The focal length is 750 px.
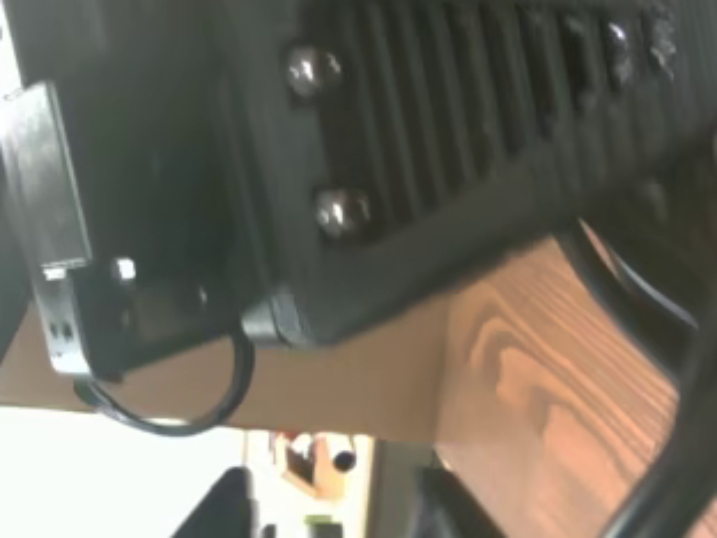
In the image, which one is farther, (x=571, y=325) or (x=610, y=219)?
(x=571, y=325)

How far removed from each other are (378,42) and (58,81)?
4.4 centimetres

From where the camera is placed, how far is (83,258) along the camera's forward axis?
4.08 inches

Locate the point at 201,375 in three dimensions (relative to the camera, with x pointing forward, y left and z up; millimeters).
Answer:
(890, 187, -126)

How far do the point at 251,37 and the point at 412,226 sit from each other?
35 millimetres

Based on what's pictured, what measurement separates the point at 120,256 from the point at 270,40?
37mm

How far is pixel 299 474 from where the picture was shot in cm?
222.4

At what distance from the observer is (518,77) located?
9.1 centimetres

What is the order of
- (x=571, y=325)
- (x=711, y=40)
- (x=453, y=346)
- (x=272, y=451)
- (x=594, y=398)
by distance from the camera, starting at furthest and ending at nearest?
(x=272, y=451) → (x=453, y=346) → (x=571, y=325) → (x=594, y=398) → (x=711, y=40)

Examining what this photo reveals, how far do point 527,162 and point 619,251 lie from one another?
0.017m

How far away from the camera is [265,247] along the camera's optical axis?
0.361ft

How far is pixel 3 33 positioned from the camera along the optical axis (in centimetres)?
10.2

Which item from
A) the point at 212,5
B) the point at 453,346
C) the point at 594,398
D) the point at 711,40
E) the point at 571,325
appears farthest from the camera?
the point at 453,346

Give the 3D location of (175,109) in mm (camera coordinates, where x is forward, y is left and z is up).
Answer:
(107, 27, 23)

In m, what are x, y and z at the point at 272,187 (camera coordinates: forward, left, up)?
(0.107, 0.012, 0.012)

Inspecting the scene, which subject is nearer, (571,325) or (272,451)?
(571,325)

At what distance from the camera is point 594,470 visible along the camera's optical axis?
1.788 ft

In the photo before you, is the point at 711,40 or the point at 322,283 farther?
the point at 322,283

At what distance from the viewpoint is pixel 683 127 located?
0.275 feet

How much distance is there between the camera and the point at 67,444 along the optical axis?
7.923ft

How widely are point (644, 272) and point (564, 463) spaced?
53.5 cm

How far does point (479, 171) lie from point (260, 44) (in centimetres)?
3.5

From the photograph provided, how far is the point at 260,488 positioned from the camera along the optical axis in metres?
2.384
